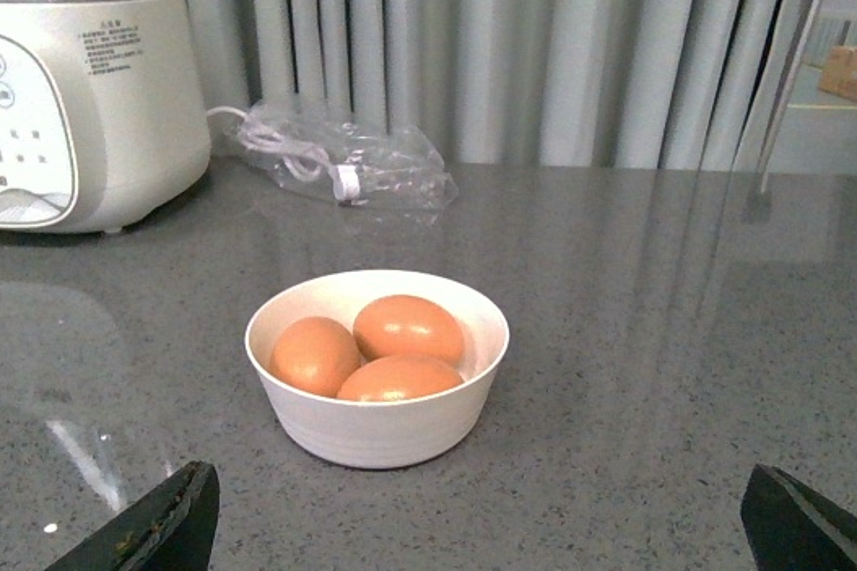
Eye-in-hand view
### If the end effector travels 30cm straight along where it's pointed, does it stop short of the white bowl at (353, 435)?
Nope.

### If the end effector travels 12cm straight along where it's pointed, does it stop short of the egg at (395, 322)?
Yep.

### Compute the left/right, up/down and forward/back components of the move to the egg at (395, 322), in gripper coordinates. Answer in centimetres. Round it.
left 2; down 8; forward 20

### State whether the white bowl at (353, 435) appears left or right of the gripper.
left

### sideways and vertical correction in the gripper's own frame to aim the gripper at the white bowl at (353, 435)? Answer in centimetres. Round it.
left 3; down 9

